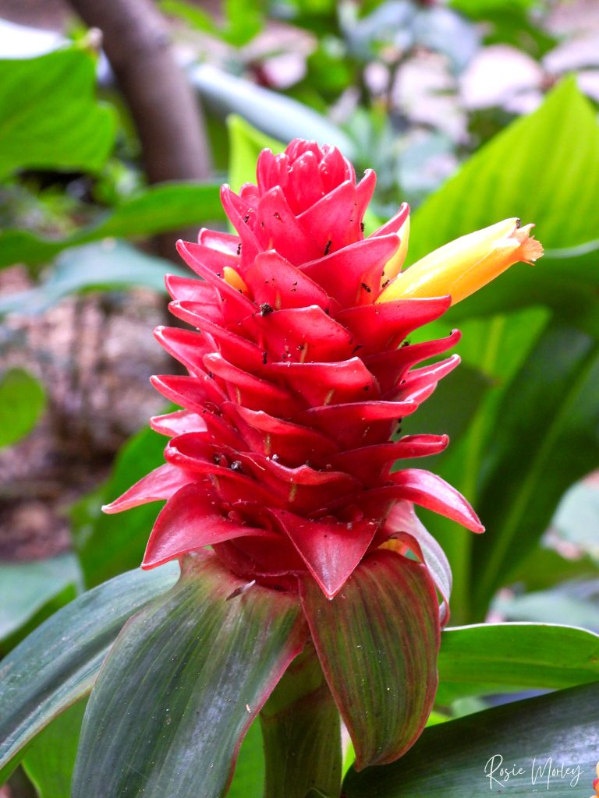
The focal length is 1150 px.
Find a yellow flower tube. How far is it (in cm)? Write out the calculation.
Position in the image: (466, 263)
Edge pixels: (377, 300), (533, 238)
Size in the image = √((533 − 377)² + (300 − 238)²) = 168 px
Physical size ≈ 4.9 cm
Distance from the camera = focal length × physical size ÷ size in the image = 1150 × 4.9 ÷ 168 = 33.5 cm
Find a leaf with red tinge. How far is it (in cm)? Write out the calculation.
Position in the image: (378, 652)
Edge pixels: (373, 553), (385, 762)
Size in the image = √((385 − 373)² + (762 − 553)²) = 209 px
Physical size ≈ 5.8 cm
Distance from the camera = focal length × physical size ÷ size in the image = 1150 × 5.8 ÷ 209 = 31.9 cm
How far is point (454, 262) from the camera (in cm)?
33.3
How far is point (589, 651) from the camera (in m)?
0.352
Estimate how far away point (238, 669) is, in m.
0.315
